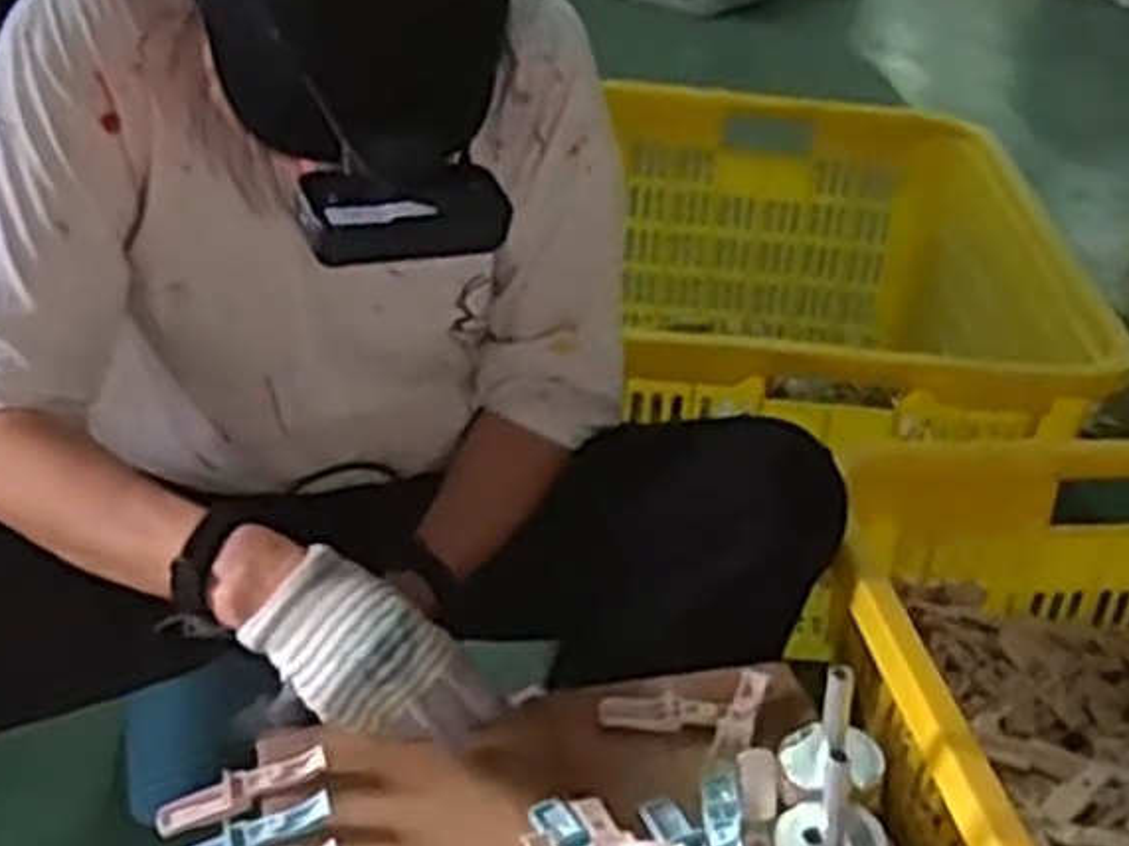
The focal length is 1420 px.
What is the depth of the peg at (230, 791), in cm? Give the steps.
Edge pixels: (154, 829), (325, 753)
Physical span ~ 10.7 cm
Span in pixels = sqrt((325 - 154)**2 + (829 - 753)**2) = 187 px
Distance = focal length * physical span / span in pixels = 1420 * 10.7 / 187 = 81.3 cm
